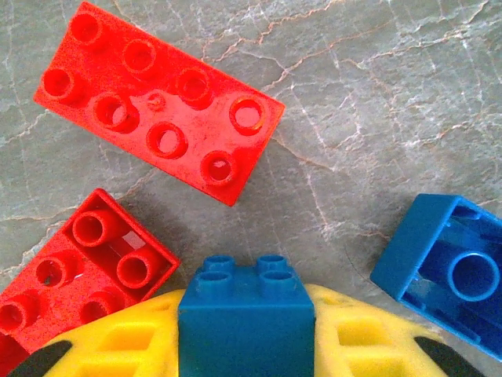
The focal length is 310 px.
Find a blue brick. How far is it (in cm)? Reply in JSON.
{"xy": [246, 318], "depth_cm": 6.9}
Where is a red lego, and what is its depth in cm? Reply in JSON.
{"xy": [115, 80], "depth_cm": 8.3}
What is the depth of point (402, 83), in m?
0.101
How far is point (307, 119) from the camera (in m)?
0.102
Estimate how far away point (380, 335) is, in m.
0.066
